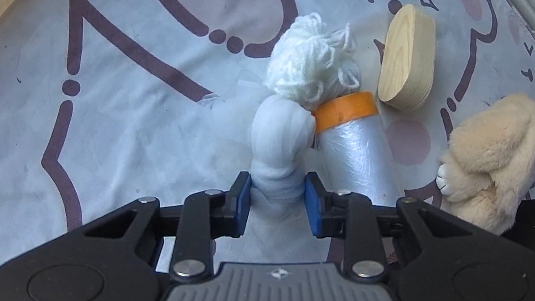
A gripper starting at the camera moves straight at a fixed speed. Which of the rolled white sock located at 279,138 or the wooden oval block located at 407,65 takes less time to reach? the rolled white sock
Would the test x > width / 2 evaluate to true for the beige plush toy? yes
If this photo were flipped horizontally, which side of the rolled white sock located at 279,138 would the wooden oval block located at 407,65 appear on, left or right? left
Suppose a radar at the camera lens pinged once. Would the echo off the wooden oval block located at 407,65 arrive before the echo off the rolled white sock located at 279,138? no
If someone at the camera is told to take the rightmost of the two, which do they pick, the rolled white sock located at 279,138 or the beige plush toy? the beige plush toy
